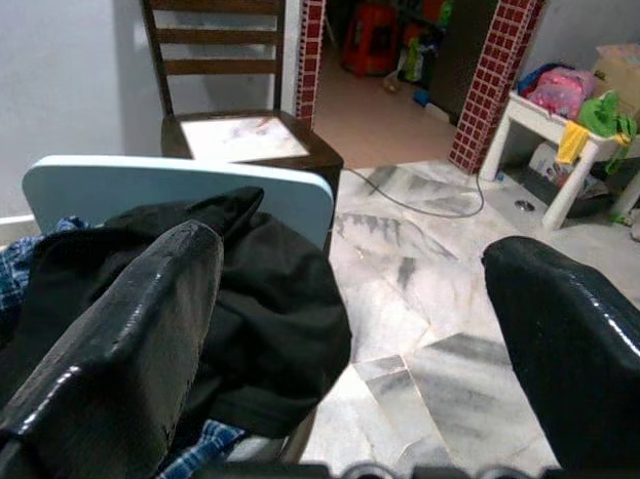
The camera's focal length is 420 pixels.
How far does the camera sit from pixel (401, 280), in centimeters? The depth is 132.9 cm.
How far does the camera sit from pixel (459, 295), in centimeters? The depth is 130.1 cm.
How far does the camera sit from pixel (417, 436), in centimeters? The depth is 93.3 cm.
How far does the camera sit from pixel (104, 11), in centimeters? The depth is 103.8 cm.
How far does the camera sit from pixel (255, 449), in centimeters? The depth is 30.3 cm.
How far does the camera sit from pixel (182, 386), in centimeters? The depth is 7.9 cm.
